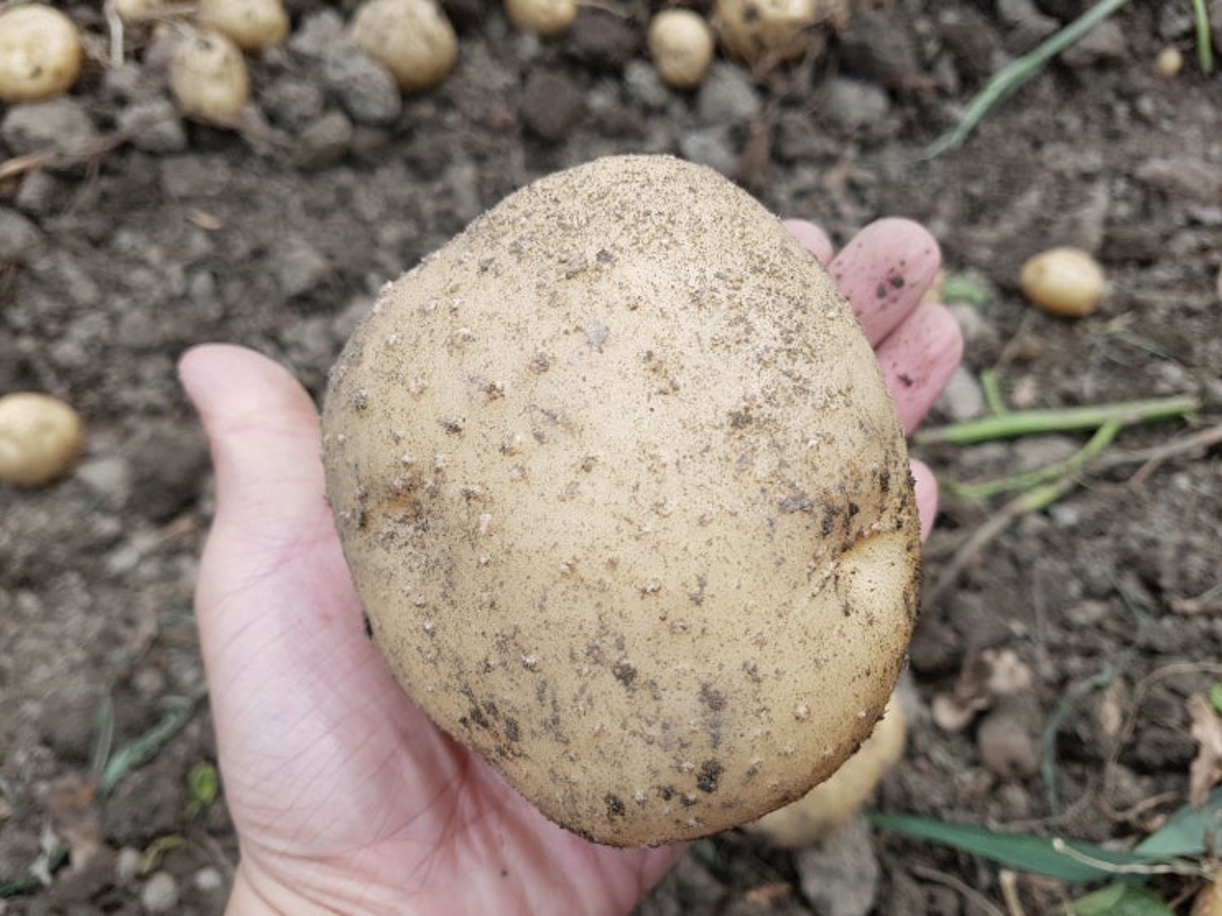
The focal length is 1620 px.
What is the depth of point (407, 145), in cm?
61.6
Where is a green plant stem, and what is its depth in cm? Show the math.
Pixel: (1058, 421)
Edges: (913, 438), (1199, 402)
Apparent span = sqrt((1199 - 913)^2 + (438 - 402)^2) = 288 px
True span ≈ 10.1 cm
Distance = focal length * true span / apparent span = 1620 * 10.1 / 288 = 56.8 cm
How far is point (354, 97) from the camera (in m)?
0.597
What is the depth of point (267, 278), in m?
0.584
